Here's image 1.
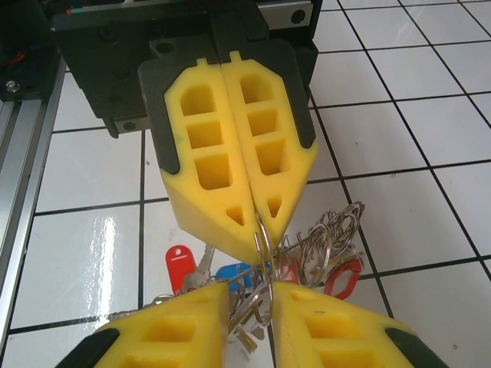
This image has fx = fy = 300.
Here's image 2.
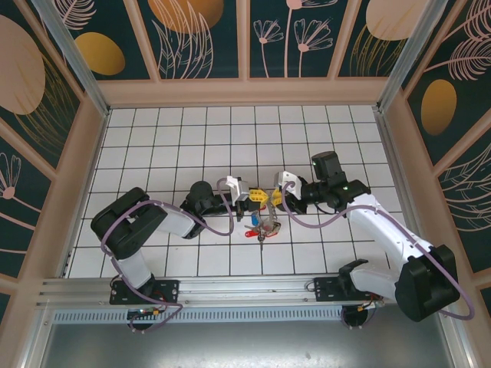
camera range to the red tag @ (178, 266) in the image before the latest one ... 0.257 m
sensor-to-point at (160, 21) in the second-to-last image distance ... 0.101 m
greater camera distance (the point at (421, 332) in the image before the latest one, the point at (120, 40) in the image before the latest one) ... The point at (421, 332) in the image before the latest one
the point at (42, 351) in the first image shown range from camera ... 0.224 m
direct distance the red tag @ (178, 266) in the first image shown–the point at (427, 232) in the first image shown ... 0.231 m
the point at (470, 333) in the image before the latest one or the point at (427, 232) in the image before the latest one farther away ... The point at (427, 232) in the image before the latest one
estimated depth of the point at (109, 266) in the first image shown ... 0.258 m
